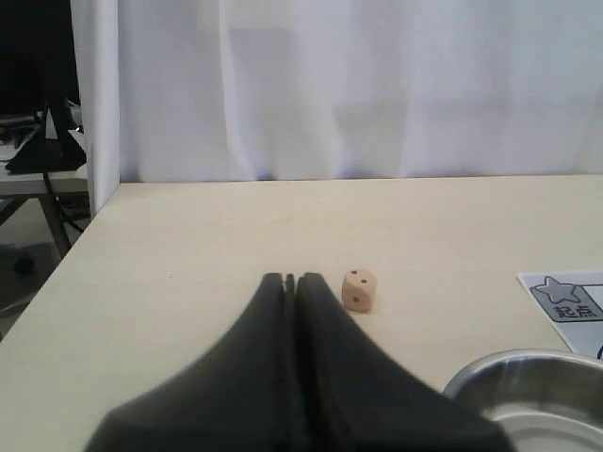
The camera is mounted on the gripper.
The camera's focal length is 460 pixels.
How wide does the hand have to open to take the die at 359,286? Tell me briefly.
The breadth of the die at 359,286 is about 3.0 cm.
